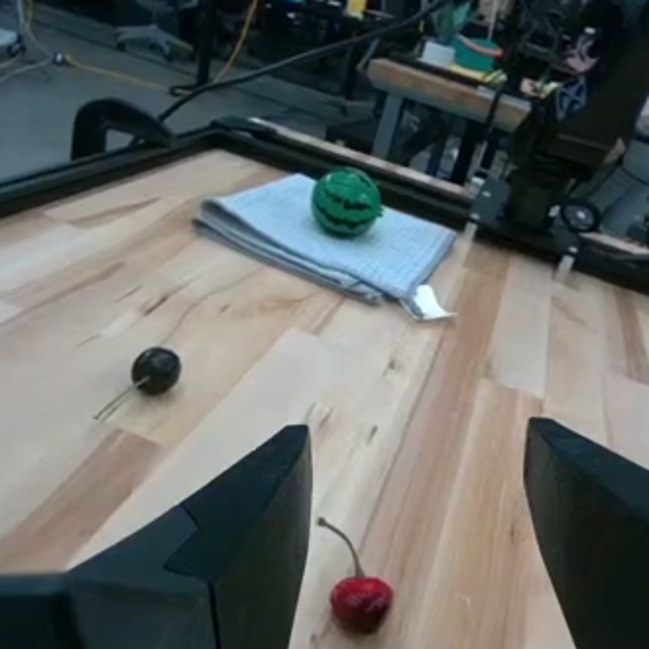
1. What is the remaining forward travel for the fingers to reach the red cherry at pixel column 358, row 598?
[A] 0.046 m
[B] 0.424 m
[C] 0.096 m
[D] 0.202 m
[C] 0.096 m
